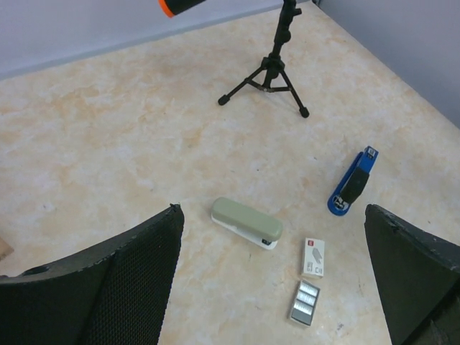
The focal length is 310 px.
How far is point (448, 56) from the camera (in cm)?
72.6
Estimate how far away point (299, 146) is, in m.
0.58
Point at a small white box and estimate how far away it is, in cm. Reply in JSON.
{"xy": [313, 257], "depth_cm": 45.5}
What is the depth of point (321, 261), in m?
0.46
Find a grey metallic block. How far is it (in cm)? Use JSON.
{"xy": [304, 302], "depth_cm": 42.7}
